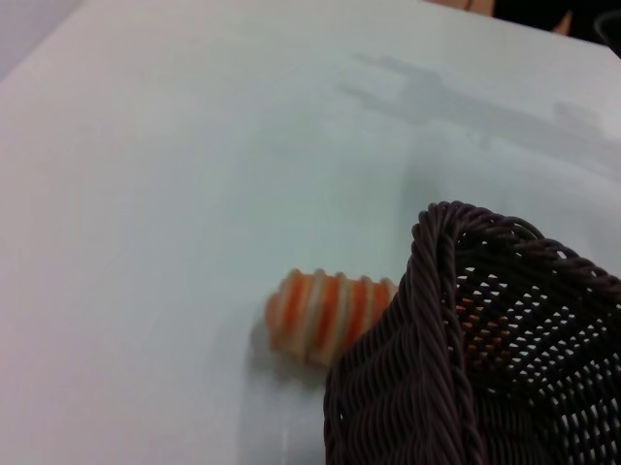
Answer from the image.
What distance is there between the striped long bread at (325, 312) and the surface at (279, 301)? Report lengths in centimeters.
2.7
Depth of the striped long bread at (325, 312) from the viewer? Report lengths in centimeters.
33.4
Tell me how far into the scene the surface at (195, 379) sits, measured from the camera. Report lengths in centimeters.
34.3
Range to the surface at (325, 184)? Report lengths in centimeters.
46.1
